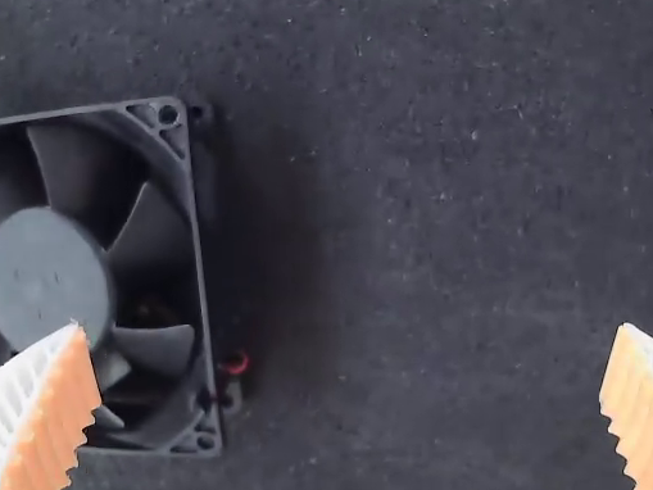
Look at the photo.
<question>Please tell me the depth of the fan at x=62, y=280 as seen from the camera. (Unit: mm) Leave out the unit.</question>
<answer>172</answer>
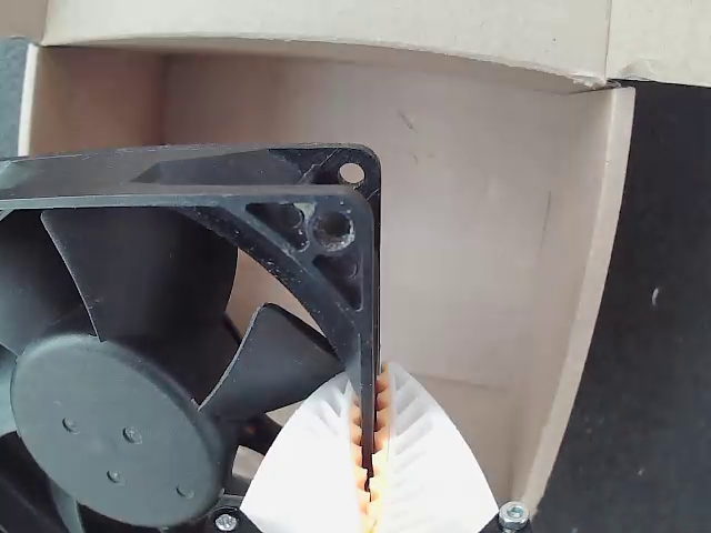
<question>Please tell me the depth of the point at x=481, y=304 as seen from the camera. (Unit: mm) Leave out the unit.</question>
<answer>240</answer>
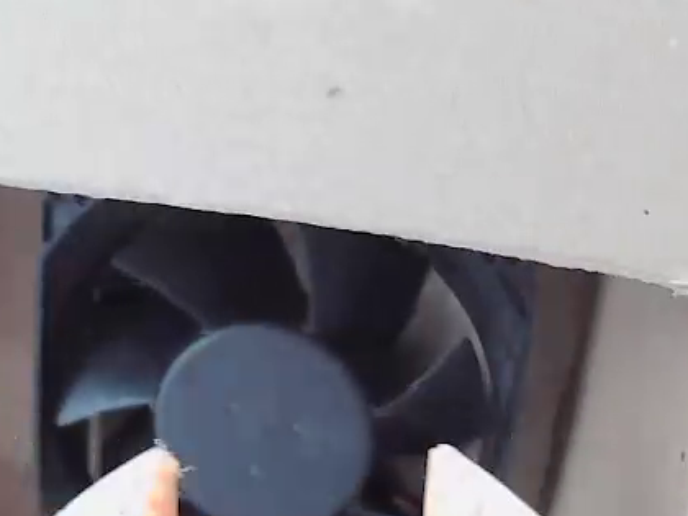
<question>Please tell me the depth of the fan at x=269, y=425 as seen from the camera. (Unit: mm) Leave out the unit.</question>
<answer>169</answer>
